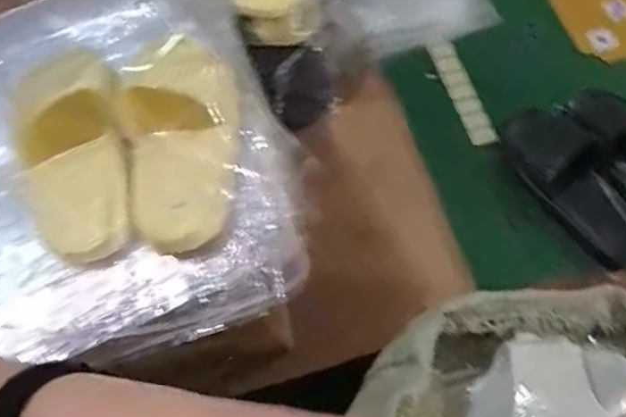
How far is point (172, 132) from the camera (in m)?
0.567
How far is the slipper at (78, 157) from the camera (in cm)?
58.1
